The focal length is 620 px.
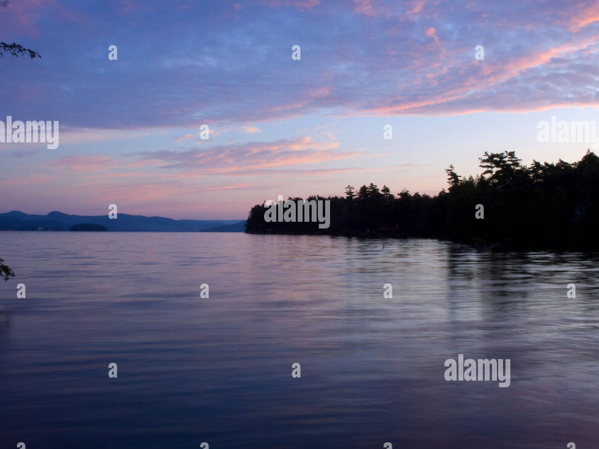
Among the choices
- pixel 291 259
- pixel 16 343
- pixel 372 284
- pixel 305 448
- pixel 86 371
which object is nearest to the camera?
pixel 305 448

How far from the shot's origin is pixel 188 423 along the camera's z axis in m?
11.5

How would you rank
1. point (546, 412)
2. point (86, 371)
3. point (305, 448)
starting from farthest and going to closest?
point (86, 371) → point (546, 412) → point (305, 448)

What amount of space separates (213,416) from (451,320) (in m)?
16.0

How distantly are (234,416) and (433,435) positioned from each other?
3816 mm

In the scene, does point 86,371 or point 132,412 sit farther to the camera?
point 86,371

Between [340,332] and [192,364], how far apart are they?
7.33m

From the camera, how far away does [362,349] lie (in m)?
19.2

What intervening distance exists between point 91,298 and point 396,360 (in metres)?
22.8

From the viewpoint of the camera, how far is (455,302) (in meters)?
32.1

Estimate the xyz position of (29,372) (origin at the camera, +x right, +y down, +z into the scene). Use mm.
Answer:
(-7114, 3915, 16091)

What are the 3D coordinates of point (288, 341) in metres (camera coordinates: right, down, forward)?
(-0.39, 4.01, 21.01)

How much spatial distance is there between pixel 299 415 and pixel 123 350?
29.4 ft

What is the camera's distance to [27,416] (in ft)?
39.3

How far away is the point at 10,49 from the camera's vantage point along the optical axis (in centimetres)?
1852

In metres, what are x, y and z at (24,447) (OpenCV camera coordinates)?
(-4.62, 3.75, 10.24)

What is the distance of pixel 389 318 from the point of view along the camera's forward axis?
86.0ft

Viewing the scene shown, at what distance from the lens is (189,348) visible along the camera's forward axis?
19.5 m

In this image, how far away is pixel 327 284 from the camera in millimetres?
43285

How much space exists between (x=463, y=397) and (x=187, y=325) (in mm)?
13898

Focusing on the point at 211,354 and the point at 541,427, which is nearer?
the point at 541,427

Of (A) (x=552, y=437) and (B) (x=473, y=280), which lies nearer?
(A) (x=552, y=437)

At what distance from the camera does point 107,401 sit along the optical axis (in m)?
13.0
